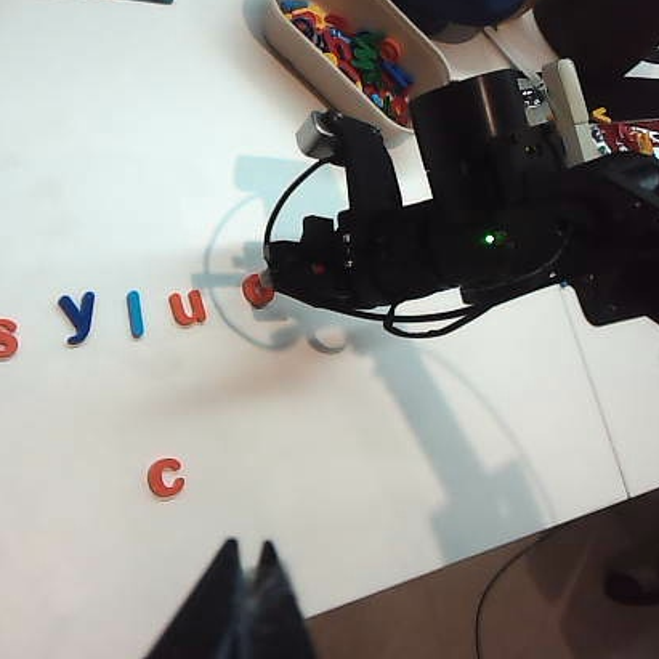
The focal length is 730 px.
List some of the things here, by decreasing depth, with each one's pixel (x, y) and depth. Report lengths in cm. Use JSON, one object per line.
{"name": "blue letter", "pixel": [133, 300], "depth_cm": 49.7}
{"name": "blue letter", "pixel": [80, 316], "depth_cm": 47.5}

